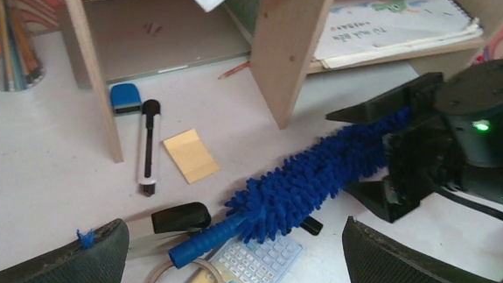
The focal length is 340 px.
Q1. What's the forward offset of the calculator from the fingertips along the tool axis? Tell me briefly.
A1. Estimated 4.1 inches.

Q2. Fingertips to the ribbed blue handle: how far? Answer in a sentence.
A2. I estimate 9.4 inches.

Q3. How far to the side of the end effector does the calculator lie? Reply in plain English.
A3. 0.7 inches to the right to line up with the calculator.

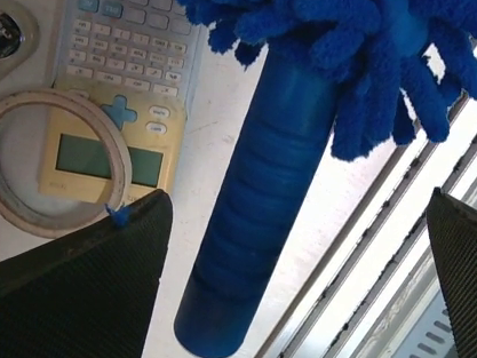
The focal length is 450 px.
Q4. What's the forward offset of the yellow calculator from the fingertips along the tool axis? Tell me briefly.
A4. Estimated 5.0 inches.

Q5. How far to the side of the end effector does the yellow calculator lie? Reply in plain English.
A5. 3.9 inches to the left to line up with the yellow calculator.

